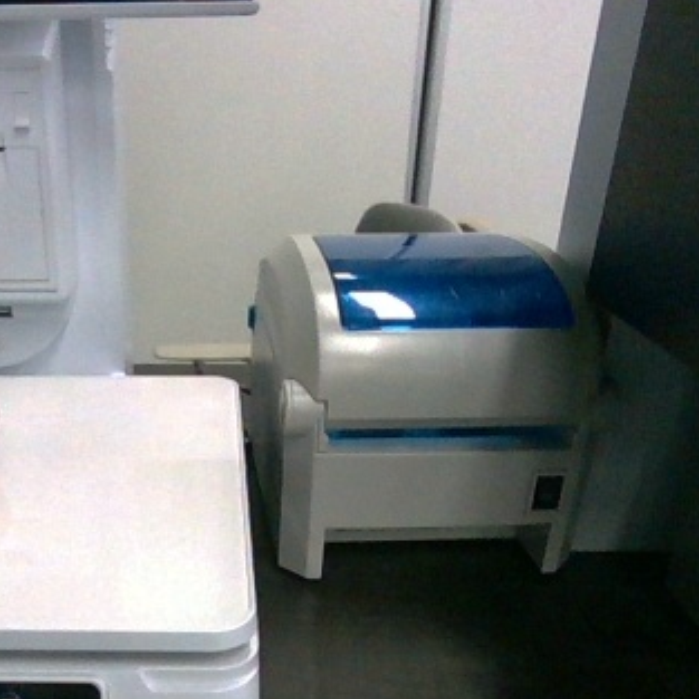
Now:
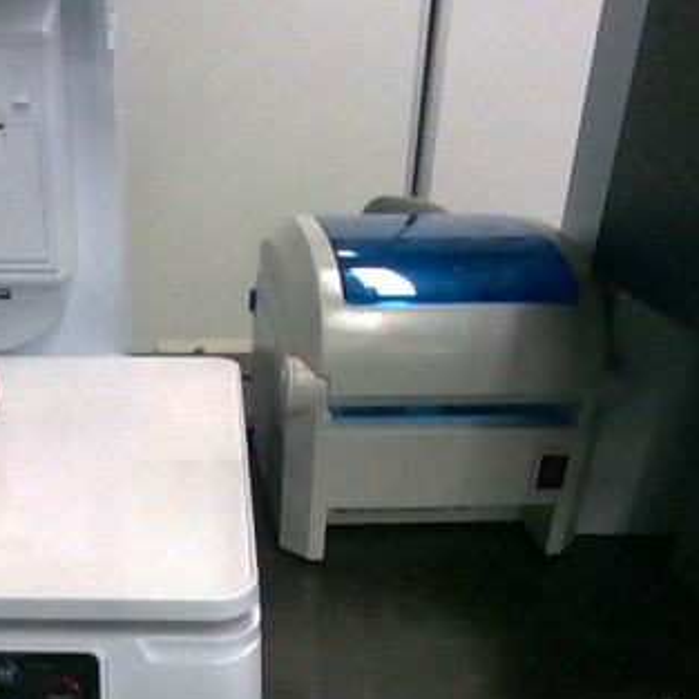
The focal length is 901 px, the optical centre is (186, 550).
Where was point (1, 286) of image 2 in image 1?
[2, 305]
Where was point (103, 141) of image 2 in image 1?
[103, 161]
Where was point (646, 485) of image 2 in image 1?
[641, 503]
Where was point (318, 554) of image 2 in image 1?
[316, 574]
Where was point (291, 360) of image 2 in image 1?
[289, 383]
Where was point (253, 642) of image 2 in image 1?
[251, 670]
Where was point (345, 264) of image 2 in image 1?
[342, 287]
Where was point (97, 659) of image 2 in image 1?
[98, 689]
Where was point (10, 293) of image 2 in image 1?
[11, 311]
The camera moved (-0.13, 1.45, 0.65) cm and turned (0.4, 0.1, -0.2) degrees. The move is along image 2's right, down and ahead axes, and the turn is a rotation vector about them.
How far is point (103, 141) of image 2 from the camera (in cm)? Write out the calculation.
Match in image 1: (103, 161)
Lens distortion: small
With the camera's turn undone = (103, 161) rotated by (-0.4, -0.1, 0.2) degrees = (103, 168)
Disparity in y = 168 - 141 = 27 px
Pixels from centre = 168 - 550 = -382 px
Depth = (focal length * move down - pixels from centre * move ahead) / disparity = (901 * 1.45 - (-382) * 0.65) / 27 = (1306.45 - (-248.3)) / 27 = 1554.75 / 27 = 57.6 cm
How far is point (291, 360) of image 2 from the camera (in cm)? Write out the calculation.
Match in image 1: (289, 383)
Lens distortion: small
With the camera's turn undone = (289, 383) rotated by (-0.4, -0.1, 0.2) degrees = (288, 390)
Disparity in y = 390 - 360 = 30 px
Pixels from centre = 390 - 550 = -160 px
Depth = (focal length * move down - pixels from centre * move ahead) / disparity = (901 * 1.45 - (-160) * 0.65) / 30 = (1306.45 - (-104)) / 30 = 1410.45 / 30 = 47.0 cm
